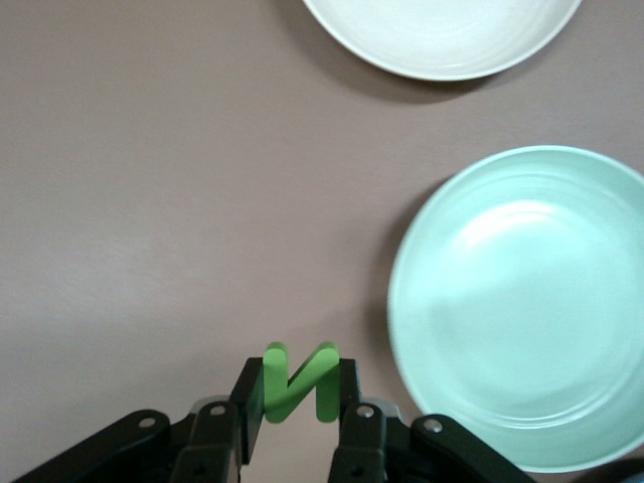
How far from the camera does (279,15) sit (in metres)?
0.254

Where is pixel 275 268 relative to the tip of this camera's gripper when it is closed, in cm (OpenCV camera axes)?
(-2.2, -4.8, 8.7)

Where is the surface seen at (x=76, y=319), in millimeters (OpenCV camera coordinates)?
(-158, 47, 246)

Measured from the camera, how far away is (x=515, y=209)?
25.3 centimetres

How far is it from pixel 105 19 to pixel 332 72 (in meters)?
0.150

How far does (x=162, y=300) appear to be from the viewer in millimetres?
248

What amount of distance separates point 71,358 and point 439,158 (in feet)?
0.884

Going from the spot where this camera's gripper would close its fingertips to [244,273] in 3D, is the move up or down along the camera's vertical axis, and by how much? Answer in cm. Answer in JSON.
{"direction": "up", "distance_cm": 4.5}

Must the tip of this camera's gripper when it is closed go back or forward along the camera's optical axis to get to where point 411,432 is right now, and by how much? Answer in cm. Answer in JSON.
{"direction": "back", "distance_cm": 4.9}

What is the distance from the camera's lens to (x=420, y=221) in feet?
0.777

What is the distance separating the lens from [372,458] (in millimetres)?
92

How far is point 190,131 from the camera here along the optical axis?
250mm

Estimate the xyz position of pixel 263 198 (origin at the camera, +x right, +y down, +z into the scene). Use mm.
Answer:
(-40, -30, 252)

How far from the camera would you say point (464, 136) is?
258mm

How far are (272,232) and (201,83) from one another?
10.7 centimetres

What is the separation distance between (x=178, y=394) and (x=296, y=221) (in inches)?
5.28

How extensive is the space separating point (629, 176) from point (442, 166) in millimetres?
110

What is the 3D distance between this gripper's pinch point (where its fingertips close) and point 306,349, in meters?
0.088

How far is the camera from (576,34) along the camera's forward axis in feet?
0.861

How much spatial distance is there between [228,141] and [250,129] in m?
0.016

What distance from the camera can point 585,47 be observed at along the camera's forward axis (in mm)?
263

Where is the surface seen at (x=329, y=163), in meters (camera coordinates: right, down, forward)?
(0.003, -0.054, 0.254)
